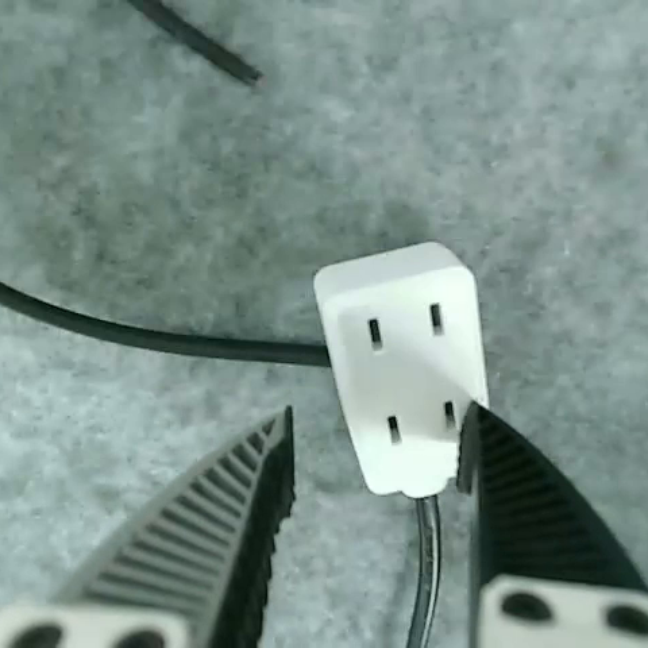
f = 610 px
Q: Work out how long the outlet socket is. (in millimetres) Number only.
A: 52
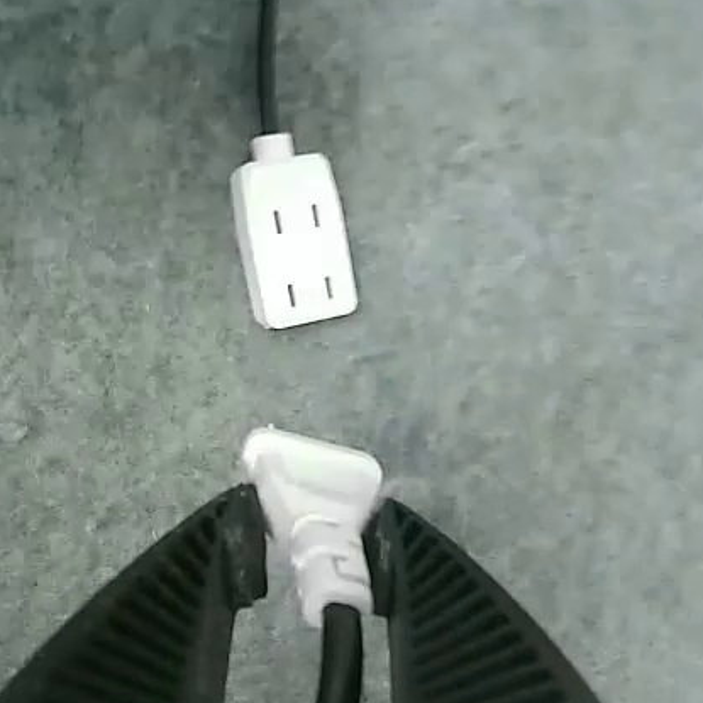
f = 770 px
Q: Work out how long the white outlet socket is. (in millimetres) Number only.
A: 62
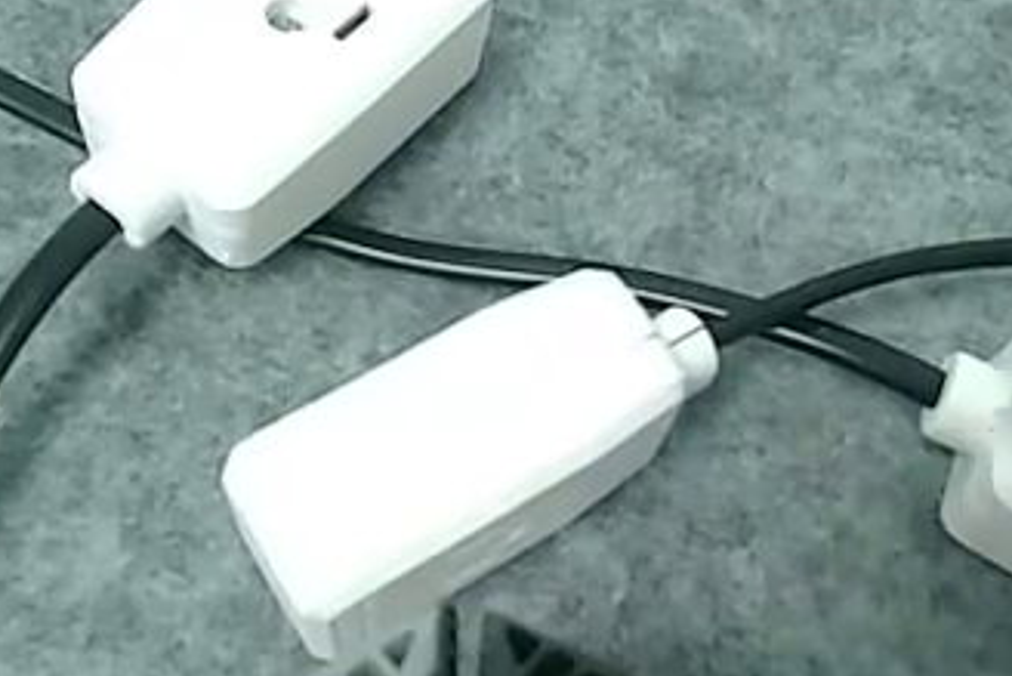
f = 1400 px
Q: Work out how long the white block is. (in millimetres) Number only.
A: 42
